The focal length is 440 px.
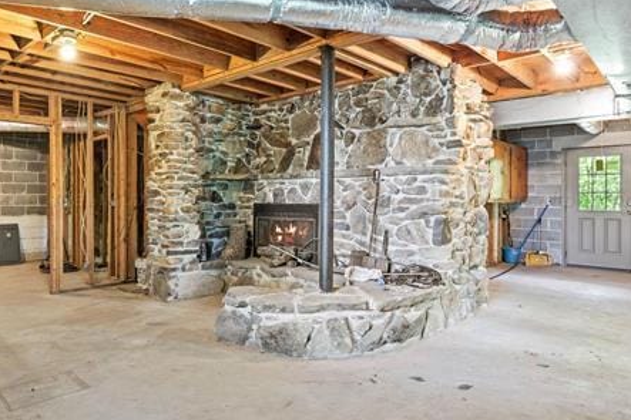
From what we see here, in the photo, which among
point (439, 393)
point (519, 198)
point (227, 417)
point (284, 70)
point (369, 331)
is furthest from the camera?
point (519, 198)

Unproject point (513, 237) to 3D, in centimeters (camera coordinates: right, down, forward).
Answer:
(338, 46, 804)

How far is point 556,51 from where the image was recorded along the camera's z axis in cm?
403

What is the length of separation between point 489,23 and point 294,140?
2774 mm

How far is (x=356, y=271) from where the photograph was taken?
406cm

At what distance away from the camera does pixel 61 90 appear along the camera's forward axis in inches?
193

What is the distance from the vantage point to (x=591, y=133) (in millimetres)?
7128

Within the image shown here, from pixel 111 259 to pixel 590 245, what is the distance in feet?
23.6

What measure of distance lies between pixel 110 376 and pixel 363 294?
187 cm

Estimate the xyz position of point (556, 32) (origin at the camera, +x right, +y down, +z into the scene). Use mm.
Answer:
(1491, -1118, 2909)

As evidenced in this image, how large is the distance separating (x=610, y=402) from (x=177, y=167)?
4.18m

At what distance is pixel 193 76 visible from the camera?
453 cm

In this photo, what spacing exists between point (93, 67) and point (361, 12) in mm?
2973

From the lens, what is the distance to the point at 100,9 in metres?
2.10

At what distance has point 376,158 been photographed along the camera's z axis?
14.8 feet

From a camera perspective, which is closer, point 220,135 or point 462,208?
point 462,208

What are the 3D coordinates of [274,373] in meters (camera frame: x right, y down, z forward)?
(-0.28, 1.06, 2.87)

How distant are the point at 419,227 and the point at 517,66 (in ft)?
6.32

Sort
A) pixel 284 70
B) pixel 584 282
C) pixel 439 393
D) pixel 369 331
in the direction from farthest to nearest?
pixel 584 282
pixel 284 70
pixel 369 331
pixel 439 393

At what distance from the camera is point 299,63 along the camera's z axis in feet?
14.0

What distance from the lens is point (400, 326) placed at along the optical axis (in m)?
3.46

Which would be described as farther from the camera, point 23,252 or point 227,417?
point 23,252
